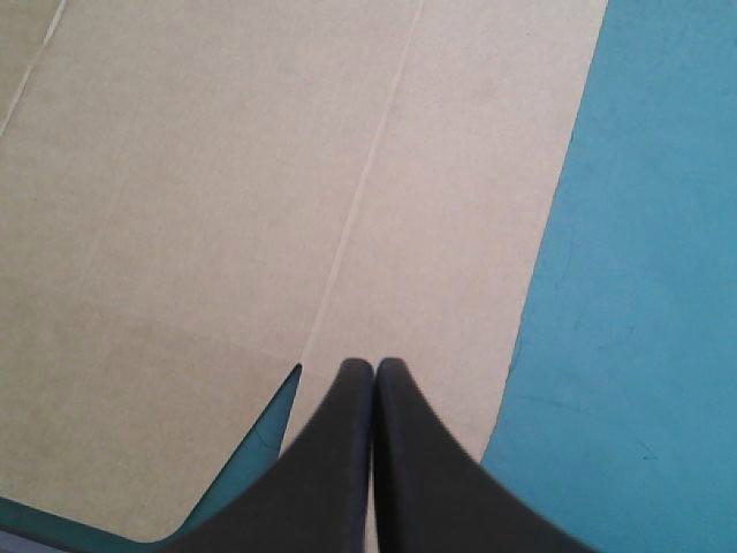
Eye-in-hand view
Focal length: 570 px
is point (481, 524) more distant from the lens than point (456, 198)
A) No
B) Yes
A) No
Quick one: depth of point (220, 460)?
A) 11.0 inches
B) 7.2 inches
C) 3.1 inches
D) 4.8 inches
A) 11.0 inches
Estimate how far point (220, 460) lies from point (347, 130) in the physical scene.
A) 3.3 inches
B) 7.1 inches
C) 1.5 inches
B) 7.1 inches
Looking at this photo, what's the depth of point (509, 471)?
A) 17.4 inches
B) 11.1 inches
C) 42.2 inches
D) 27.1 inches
B) 11.1 inches
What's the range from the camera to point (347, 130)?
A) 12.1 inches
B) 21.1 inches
A) 12.1 inches
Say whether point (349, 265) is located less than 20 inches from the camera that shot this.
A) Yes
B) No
A) Yes
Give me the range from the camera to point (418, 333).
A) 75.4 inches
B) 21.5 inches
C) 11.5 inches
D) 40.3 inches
C) 11.5 inches
